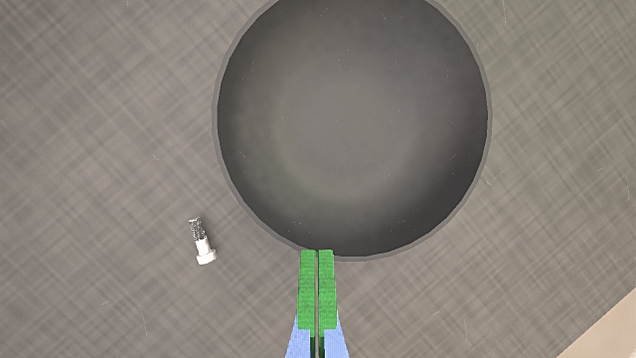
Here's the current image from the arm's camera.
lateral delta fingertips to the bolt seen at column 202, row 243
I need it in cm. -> Something like 7.7 cm left.
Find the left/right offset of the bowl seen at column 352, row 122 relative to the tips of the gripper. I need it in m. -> Should be 0.025 m right.
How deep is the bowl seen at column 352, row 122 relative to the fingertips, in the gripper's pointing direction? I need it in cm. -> 10.4 cm in the pointing direction.
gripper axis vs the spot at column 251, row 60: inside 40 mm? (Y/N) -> N
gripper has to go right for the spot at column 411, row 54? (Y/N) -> Y
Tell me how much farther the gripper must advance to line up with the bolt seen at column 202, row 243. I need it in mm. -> 57 mm ahead.
